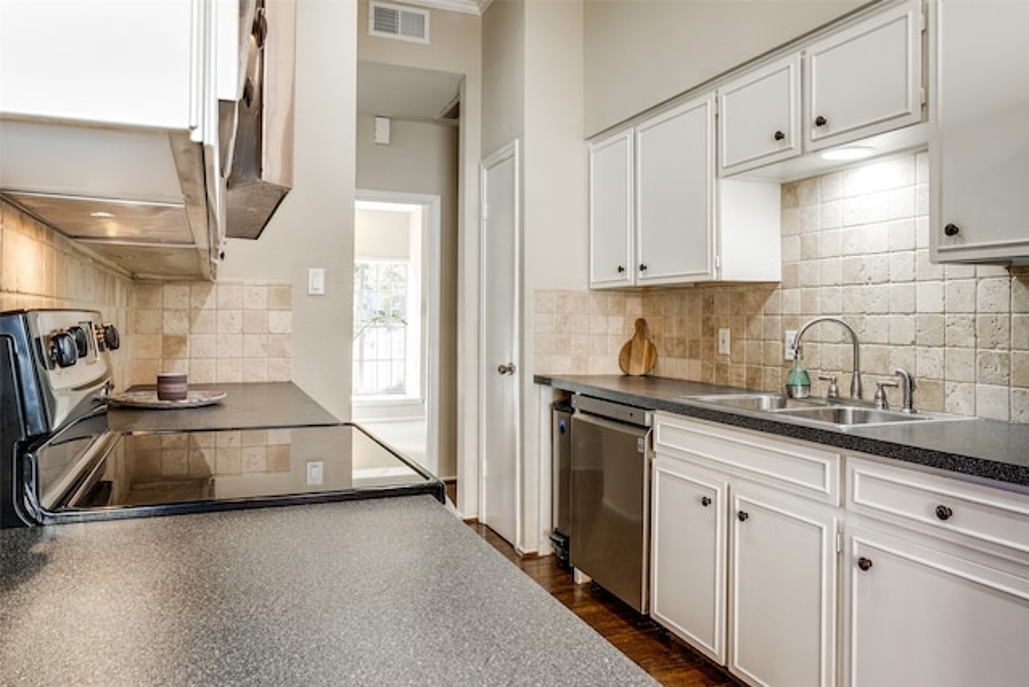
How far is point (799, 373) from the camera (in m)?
2.535
